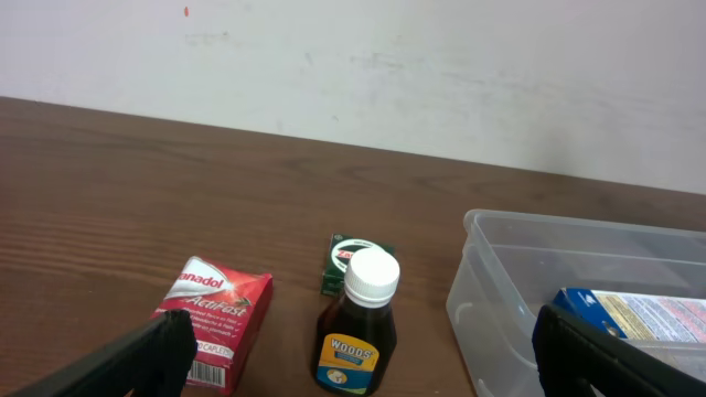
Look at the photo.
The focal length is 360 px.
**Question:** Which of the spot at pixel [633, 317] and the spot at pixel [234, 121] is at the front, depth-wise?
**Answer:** spot at pixel [633, 317]

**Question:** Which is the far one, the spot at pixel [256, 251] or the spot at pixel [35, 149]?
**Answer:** spot at pixel [35, 149]

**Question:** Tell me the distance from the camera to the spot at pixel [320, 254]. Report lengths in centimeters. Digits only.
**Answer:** 37.0

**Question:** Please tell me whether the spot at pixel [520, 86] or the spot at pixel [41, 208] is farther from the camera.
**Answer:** spot at pixel [520, 86]

